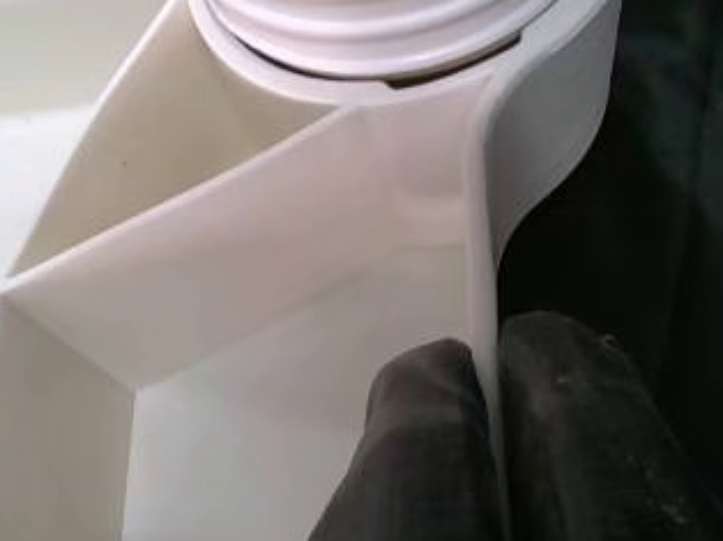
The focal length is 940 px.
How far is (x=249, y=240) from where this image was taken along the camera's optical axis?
13.9 centimetres

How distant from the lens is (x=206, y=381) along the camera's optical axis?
157 mm

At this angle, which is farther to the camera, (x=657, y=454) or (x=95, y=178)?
(x=95, y=178)

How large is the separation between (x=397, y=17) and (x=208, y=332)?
2.54 inches

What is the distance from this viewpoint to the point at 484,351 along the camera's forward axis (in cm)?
8.9

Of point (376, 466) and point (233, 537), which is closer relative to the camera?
point (376, 466)

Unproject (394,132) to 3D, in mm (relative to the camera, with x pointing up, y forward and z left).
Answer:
(18, 127, -5)

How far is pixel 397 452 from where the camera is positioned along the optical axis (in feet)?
0.23

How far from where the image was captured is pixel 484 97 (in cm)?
12.0

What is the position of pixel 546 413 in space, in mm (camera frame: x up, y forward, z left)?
(-11, 73, -15)

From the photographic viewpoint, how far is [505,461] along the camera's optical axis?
7.6cm

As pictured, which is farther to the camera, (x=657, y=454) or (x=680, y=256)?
(x=680, y=256)

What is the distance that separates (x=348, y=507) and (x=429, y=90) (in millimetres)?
68

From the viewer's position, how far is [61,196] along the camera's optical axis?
5.86 inches

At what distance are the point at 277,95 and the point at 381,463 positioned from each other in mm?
73

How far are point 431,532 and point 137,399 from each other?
10.7 centimetres

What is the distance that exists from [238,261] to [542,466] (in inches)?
3.21

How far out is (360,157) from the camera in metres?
0.13

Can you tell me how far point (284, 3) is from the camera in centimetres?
11.3

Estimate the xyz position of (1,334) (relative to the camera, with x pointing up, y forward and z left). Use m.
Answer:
(-0.009, 0.133, 0.050)
